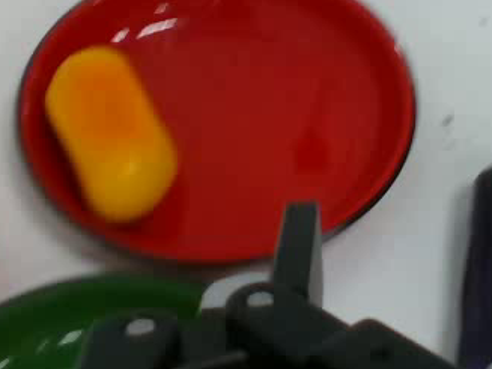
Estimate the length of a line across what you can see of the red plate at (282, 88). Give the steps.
True span ~ 23.3 cm
Edge pixels: (20, 135), (411, 86)
Apparent span = sqrt((411 - 20)**2 + (135 - 86)**2) = 394 px
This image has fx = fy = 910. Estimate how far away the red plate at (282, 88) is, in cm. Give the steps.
Depth = focal length * true span / apparent span = 910 * 23.3 / 394 = 53.8 cm
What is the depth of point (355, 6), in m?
0.607
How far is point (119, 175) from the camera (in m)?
0.498
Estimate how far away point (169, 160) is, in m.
0.521
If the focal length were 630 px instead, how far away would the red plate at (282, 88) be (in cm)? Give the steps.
Depth = focal length * true span / apparent span = 630 * 23.3 / 394 = 37.3 cm
